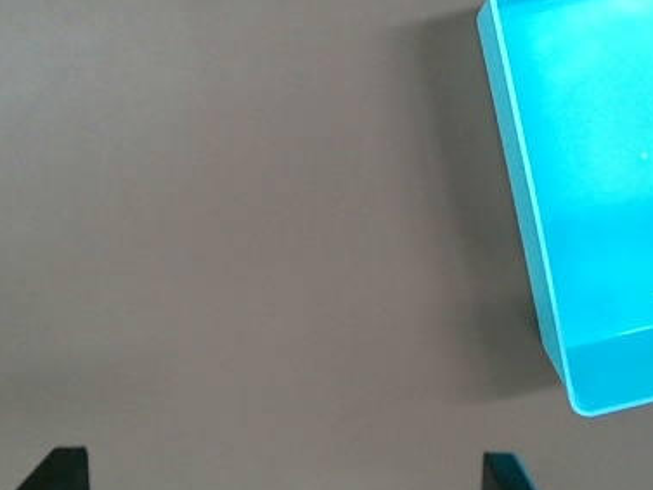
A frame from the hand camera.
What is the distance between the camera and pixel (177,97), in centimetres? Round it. ~55 cm
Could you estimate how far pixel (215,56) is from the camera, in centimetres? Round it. ~54 cm
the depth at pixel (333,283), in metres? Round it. ~0.58 m
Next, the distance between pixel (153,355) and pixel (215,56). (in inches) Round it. ~10 in
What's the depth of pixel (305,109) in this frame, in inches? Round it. ~22 in
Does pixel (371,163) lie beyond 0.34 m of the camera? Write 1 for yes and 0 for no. 1
